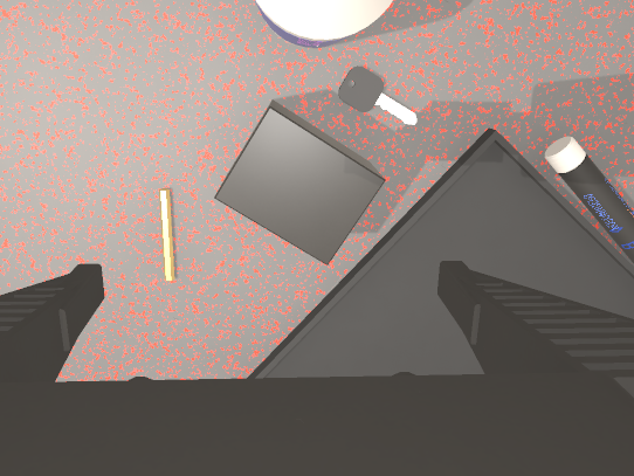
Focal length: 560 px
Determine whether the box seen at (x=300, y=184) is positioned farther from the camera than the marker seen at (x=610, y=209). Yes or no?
No.
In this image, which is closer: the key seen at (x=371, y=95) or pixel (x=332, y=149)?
Pixel (x=332, y=149).
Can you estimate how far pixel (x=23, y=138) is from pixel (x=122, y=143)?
5.6 cm.
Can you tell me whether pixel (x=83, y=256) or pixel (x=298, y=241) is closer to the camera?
Pixel (x=298, y=241).
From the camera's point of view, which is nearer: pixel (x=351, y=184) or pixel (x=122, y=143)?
Pixel (x=351, y=184).
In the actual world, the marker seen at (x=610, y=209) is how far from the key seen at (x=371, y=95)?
15.2 cm.
